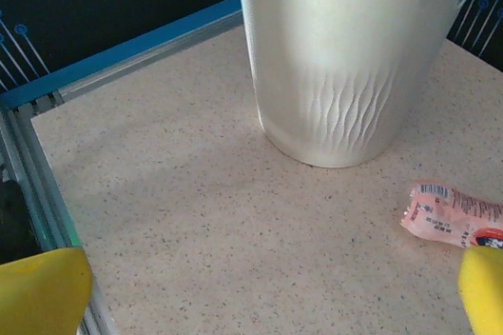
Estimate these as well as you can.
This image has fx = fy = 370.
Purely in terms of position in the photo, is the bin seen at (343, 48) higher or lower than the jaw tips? The bin seen at (343, 48) is higher in the photo.
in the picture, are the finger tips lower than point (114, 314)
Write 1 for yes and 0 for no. 0.
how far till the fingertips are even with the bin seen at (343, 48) 284 mm.
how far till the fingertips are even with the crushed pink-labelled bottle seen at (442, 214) 264 mm.
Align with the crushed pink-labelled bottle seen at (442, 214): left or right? Hmm, right.
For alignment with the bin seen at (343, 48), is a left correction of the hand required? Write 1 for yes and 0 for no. 0
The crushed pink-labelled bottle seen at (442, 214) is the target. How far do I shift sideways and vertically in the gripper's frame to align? You'd move 195 mm to the right and 200 mm down.
